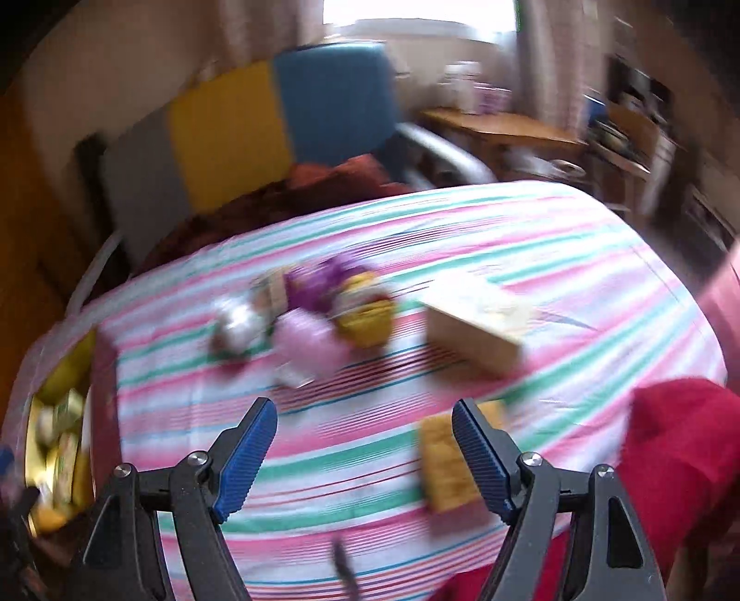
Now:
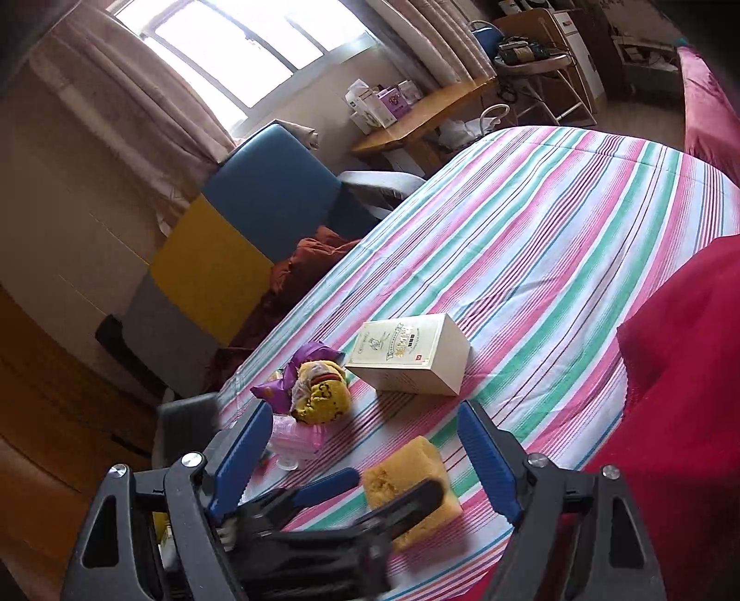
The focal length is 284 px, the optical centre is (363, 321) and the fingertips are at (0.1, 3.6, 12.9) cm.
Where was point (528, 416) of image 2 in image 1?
[559, 419]
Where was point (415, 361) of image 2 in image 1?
[507, 330]
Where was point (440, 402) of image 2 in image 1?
[485, 377]
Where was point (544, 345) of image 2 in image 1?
[580, 372]
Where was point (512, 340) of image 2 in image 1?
[556, 355]
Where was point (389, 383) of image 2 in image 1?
[450, 337]
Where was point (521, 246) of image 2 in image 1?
[575, 290]
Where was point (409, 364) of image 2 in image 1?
[499, 331]
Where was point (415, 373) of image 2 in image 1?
[494, 341]
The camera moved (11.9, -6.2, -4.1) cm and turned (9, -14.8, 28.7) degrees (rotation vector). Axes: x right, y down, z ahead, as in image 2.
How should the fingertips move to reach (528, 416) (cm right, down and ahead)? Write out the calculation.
Match in image 1: (559, 419)
Lens distortion: too large to triangulate
Depth by eye ≈ 17.5 cm
Right of the camera ≈ 12.1 cm
Down from the camera ≈ 6.9 cm
From the fingertips = (right, down, depth) - fingertips = (12.1, 6.9, 17.5) - (0.1, 3.6, 12.9) = (12.0, 3.3, 4.6) cm
Between the fingers? no
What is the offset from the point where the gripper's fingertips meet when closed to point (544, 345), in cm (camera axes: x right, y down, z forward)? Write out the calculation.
Match in image 1: (580, 372)
Lens distortion: too large to triangulate
Depth by eye ≈ 19.6 cm
Right of the camera ≈ 14.6 cm
Down from the camera ≈ 1.9 cm
From the fingertips = (right, down, depth) - fingertips = (14.6, 1.9, 19.6) - (0.1, 3.6, 12.9) = (14.5, -1.7, 6.7) cm
Between the fingers? no
